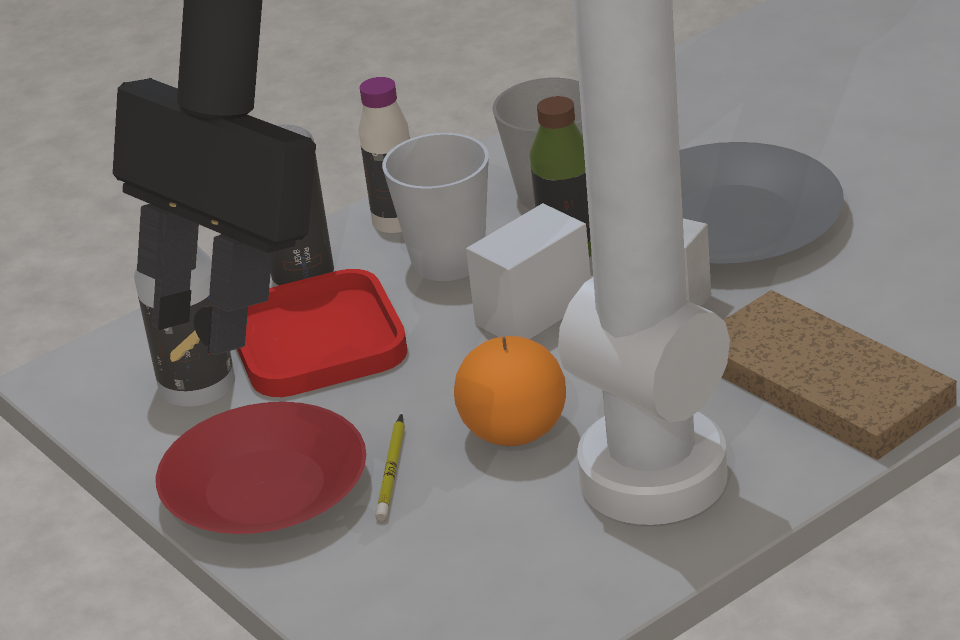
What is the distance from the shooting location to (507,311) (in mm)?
1898

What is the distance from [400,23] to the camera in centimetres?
431.3

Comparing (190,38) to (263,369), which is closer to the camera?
(190,38)

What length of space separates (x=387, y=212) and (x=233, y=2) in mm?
785

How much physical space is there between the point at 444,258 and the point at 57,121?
2.29 m

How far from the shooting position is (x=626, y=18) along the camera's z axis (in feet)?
4.96

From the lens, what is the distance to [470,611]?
65.31 inches

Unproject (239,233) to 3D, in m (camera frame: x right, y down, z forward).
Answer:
(-0.131, -0.047, 1.313)

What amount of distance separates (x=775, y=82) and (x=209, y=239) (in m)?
1.71

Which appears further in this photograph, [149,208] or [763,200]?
[763,200]

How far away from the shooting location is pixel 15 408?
6.282ft

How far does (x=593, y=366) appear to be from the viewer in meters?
1.67

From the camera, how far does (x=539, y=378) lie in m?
1.76

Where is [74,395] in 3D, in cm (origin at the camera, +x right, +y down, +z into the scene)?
(-32.2, 6.0, 191.8)

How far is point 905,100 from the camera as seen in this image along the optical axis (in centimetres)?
216.7

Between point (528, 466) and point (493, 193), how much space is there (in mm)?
390

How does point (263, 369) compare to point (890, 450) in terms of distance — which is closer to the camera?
point (890, 450)
